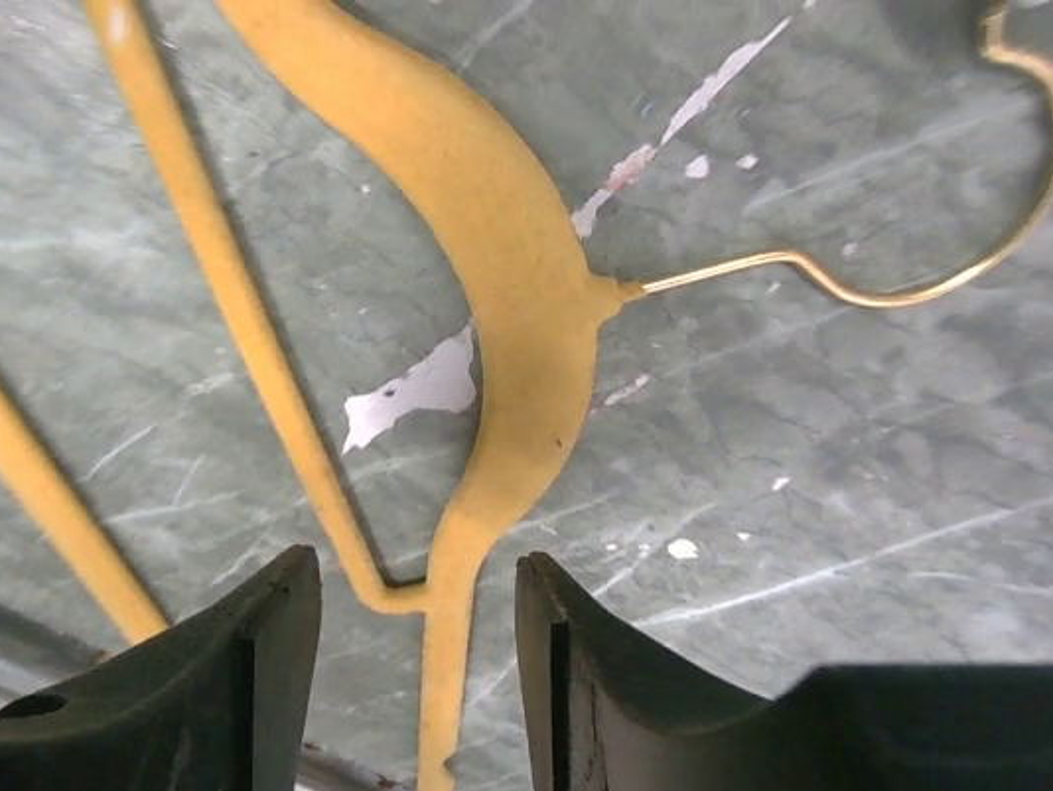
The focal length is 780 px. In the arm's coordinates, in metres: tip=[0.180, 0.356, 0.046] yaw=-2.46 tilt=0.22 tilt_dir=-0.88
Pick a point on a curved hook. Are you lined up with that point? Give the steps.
Curved hook: pixel (996, 50)
Spot straight below the gripper: (435, 449)
Error right in the image ≈ 0.094 m
Error up in the image ≈ 0.082 m
Image right, in the arm's axes = (cos(yaw), sin(yaw)) = (cos(-2.46), sin(-2.46)) = (-0.777, -0.630)
Image up, in the arm's axes = (-sin(yaw), cos(yaw)) = (0.630, -0.777)
Move = error right · image right + error up · image up = 0.094 · (-0.777, -0.630) + 0.082 · (0.630, -0.777) = (-0.021, -0.123) m
Target = tip + move = (0.180, 0.356) + (-0.021, -0.123) = (0.159, 0.233) m
Length of the move = √((-0.021)² + (-0.123)²) = 0.125 m
Lined up (within 0.02 m)? 0.125 ≥ 0.02, so no
